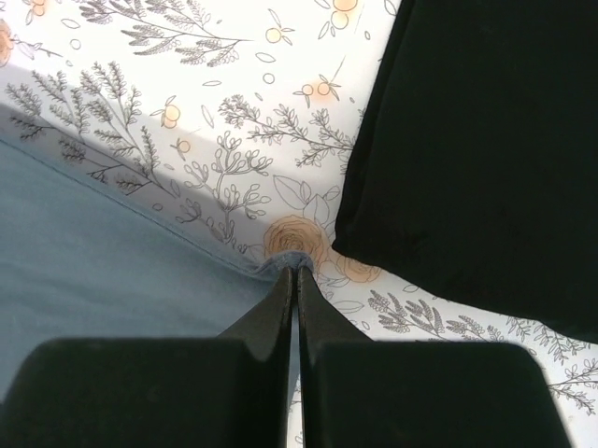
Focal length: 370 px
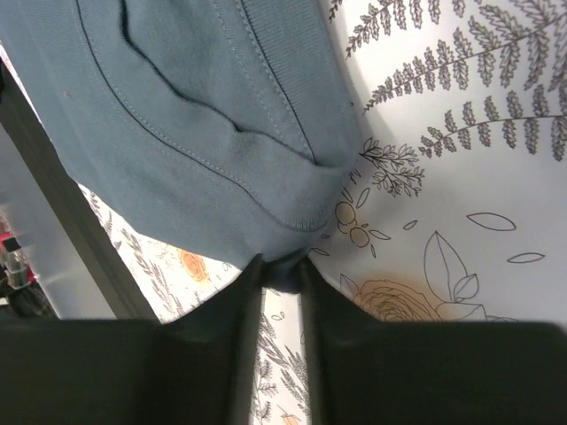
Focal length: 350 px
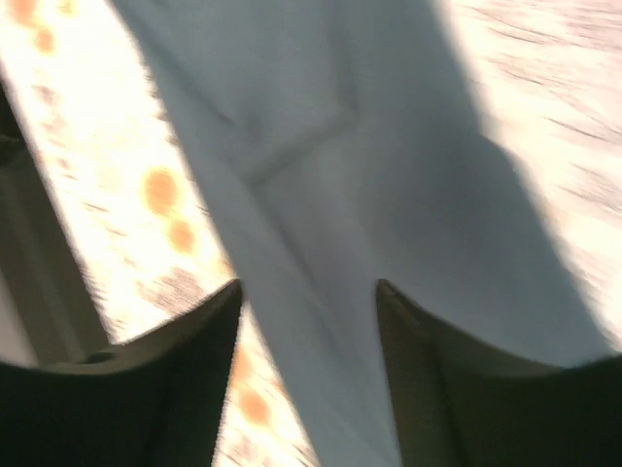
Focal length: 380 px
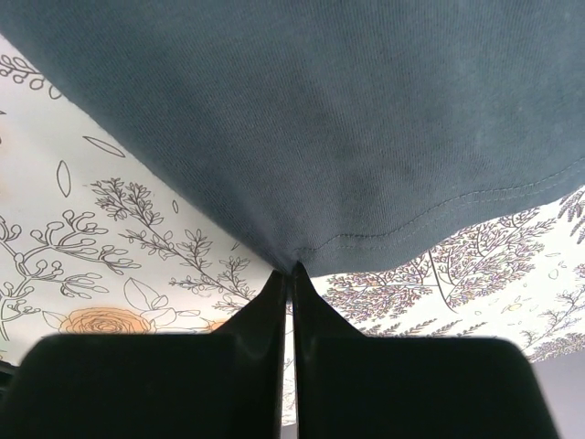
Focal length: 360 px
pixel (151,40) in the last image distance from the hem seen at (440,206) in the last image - 10.4 cm
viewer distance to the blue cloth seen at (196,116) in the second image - 13.4 cm
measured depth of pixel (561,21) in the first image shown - 17.8 cm
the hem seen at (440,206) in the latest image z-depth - 12.9 cm
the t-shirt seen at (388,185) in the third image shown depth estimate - 24.0 cm
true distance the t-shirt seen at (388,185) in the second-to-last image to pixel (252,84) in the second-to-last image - 11.8 cm
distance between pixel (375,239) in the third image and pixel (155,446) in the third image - 19.5 cm
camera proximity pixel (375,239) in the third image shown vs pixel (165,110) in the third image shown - pixel (375,239) in the third image shown
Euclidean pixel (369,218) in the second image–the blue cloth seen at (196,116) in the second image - 7.6 cm
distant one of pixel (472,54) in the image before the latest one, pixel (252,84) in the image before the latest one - pixel (252,84) in the image before the latest one
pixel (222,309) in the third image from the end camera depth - 8.7 cm
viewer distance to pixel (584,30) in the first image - 17.8 cm
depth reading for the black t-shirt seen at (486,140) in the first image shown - 19.1 cm
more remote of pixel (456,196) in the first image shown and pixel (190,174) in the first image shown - pixel (190,174) in the first image shown
